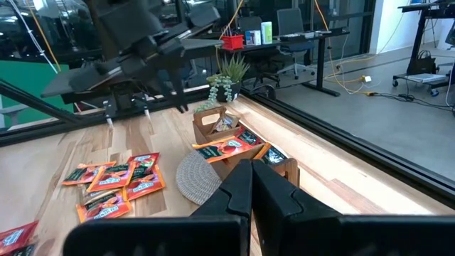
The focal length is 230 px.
**What direction, left or right, puts the gripper in line with the red sachet seen at (15, 237)?**
Left

**How much does the wrist need to advance for the fingertips to be even with the red sachet seen at (15, 237)?**
14 cm

